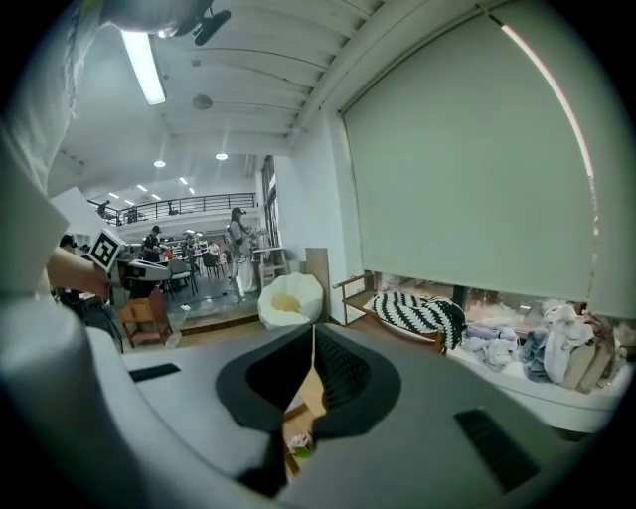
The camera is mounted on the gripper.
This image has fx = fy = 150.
| depth to the point at (233, 234) | 2.36 m |
| camera range to the point at (257, 310) | 2.01 m |
| depth at the point at (414, 267) | 1.02 m |
| the point at (395, 230) z distance from camera | 1.15 m |
| distance from the point at (379, 193) to the point at (404, 156) | 0.38 m |
